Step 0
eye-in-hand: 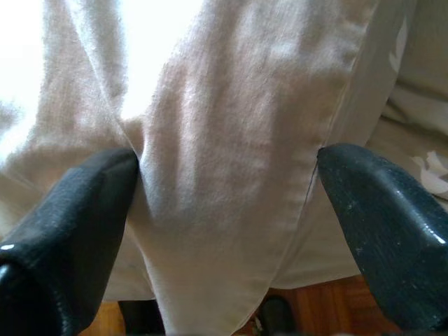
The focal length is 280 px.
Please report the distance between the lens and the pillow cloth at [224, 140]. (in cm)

9.2

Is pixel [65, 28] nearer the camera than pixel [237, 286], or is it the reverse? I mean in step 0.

pixel [65, 28]

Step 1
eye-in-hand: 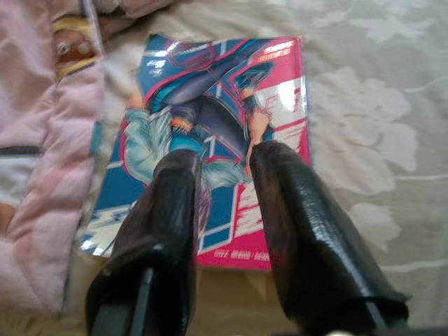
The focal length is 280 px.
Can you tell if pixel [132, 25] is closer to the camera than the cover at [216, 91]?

no

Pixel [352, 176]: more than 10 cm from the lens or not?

yes

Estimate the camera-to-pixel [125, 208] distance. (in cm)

18.9

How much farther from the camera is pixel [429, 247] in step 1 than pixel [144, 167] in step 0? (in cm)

6.6

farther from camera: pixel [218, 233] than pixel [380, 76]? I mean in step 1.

no

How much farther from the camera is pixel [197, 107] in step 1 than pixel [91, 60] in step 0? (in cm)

13.7

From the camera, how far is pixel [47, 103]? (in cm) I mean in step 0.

9.9

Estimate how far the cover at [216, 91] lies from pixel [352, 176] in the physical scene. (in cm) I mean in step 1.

12.6

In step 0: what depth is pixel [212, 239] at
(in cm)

9.7

